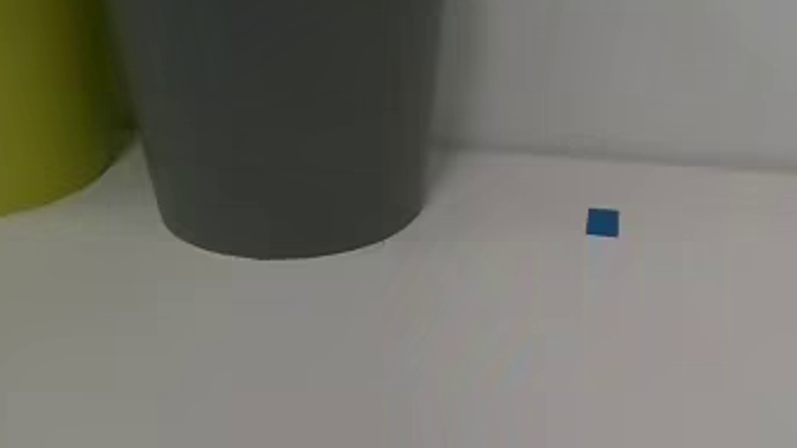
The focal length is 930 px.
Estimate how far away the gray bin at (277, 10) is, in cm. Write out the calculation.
Real size: about 16.0 cm
Opposite edges: (115, 19), (436, 30)
Size in the image = sqrt((436 - 115)^2 + (30 - 19)^2) = 321 px
Depth = focal length * real size / size in the image = 930 * 16.0 / 321 = 46.4 cm
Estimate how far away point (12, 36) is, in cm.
49.1
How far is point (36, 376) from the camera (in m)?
0.39
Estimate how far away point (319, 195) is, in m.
0.48
